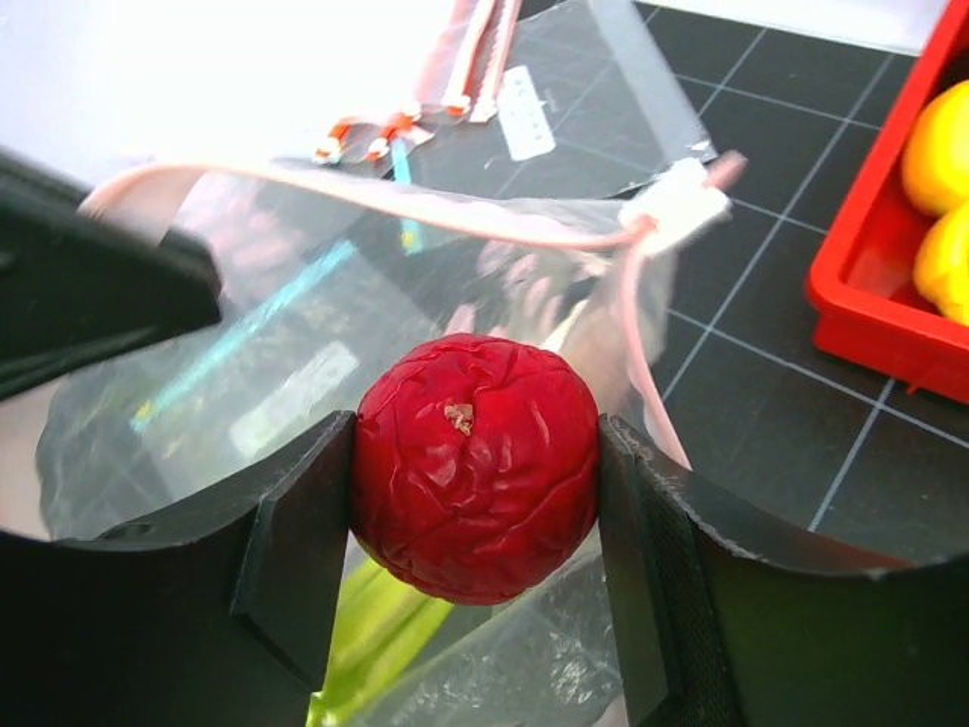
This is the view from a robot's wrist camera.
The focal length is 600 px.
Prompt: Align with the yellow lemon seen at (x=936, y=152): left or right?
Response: Right

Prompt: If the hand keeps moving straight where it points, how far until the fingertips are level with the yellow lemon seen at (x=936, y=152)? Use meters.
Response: Roughly 0.244 m

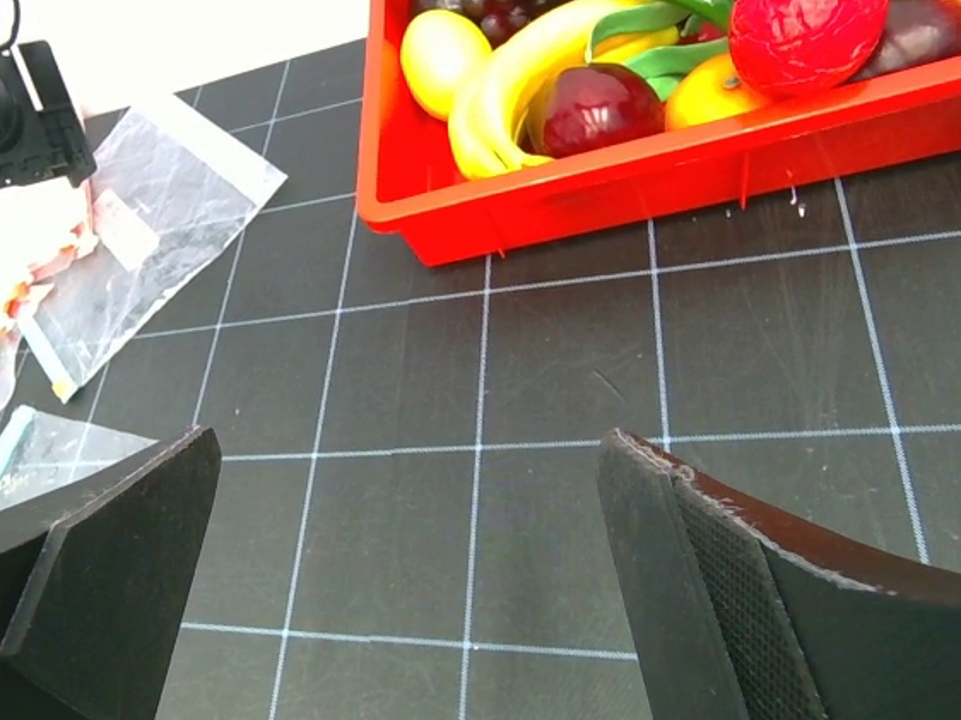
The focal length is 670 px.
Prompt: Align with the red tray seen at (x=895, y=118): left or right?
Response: Right

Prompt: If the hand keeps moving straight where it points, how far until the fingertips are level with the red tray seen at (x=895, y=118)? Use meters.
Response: Roughly 0.232 m

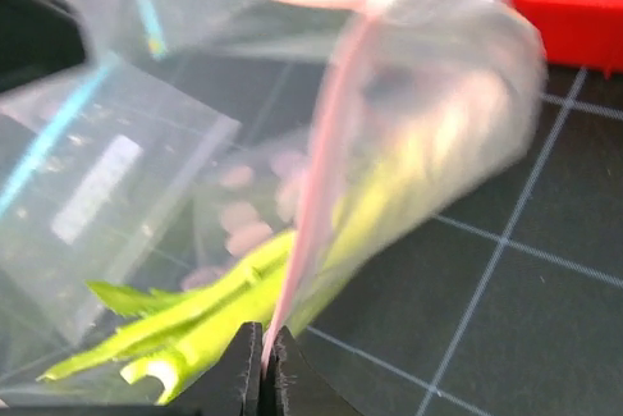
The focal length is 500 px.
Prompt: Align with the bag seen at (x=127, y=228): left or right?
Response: Left

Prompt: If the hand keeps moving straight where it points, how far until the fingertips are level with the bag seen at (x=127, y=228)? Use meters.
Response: Roughly 0.224 m

